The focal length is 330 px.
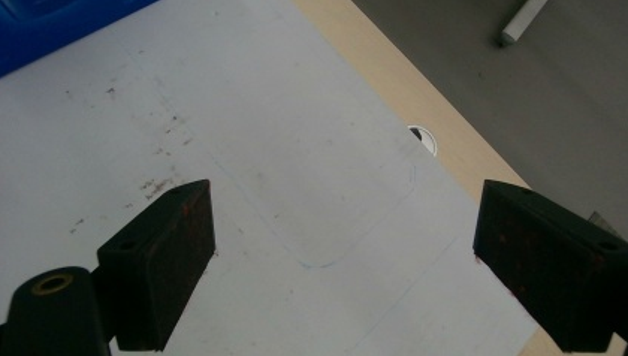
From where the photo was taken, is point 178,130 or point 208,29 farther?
point 208,29

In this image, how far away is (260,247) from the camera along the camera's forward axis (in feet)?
1.108

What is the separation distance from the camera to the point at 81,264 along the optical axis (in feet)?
1.003

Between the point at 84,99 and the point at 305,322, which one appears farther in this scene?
the point at 84,99

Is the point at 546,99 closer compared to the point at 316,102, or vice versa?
the point at 316,102

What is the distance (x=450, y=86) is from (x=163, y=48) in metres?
1.260

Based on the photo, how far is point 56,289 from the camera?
0.060m

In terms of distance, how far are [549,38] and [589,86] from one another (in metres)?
0.290

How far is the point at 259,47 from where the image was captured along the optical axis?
0.412 meters

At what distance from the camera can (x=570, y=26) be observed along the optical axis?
1593mm

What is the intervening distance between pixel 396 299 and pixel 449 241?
0.302 feet

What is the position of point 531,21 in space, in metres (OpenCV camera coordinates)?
(1.052, -0.756, 1.561)

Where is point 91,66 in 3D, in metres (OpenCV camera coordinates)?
(-0.255, -0.128, 0.370)

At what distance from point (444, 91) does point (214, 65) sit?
1.192 m

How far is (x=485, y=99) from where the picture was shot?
1374 mm

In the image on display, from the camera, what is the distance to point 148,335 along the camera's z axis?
68mm

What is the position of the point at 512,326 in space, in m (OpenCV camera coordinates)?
(0.216, 0.163, 0.353)

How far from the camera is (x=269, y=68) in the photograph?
1.327 feet

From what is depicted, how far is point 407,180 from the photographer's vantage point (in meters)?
0.387

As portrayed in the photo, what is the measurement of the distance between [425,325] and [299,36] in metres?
0.376

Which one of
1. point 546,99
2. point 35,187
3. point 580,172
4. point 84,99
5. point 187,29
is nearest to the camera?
point 35,187

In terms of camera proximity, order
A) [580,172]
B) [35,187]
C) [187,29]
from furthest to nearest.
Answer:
[580,172], [187,29], [35,187]

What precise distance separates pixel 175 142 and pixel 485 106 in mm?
1355
